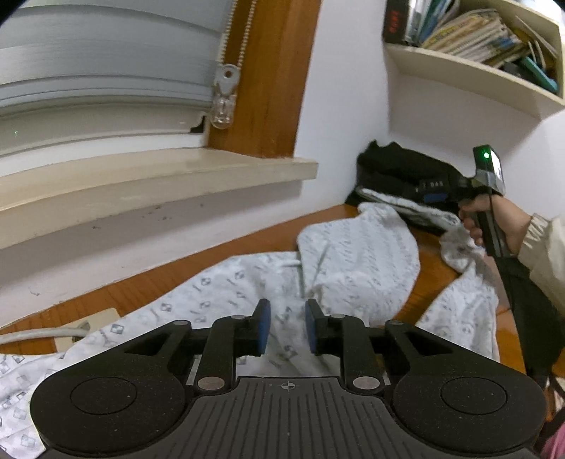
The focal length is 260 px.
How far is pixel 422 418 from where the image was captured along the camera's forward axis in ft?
0.139

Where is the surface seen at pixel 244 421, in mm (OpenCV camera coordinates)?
(-10, 38, 46)

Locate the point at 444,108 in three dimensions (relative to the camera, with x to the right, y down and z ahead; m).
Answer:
(0.534, -0.456, 0.718)

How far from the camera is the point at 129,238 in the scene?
23.4cm

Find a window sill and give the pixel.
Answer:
[159,169]

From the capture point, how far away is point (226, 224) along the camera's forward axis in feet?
1.152

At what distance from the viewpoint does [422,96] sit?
746 mm

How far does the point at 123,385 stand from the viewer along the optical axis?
50 millimetres

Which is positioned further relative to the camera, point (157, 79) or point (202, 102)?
point (202, 102)

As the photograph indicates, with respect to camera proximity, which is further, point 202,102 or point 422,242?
point 422,242

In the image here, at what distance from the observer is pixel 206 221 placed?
320 mm

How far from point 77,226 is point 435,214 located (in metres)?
0.669

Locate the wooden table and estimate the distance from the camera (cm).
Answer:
(247, 243), 36.8 cm

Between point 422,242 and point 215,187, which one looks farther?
point 422,242

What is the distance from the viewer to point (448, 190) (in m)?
0.358

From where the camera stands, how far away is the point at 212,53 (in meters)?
0.289

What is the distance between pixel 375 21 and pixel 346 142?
358mm

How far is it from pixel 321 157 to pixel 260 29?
281 mm

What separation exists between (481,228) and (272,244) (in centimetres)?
33.5

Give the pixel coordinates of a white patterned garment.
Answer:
(353, 261)
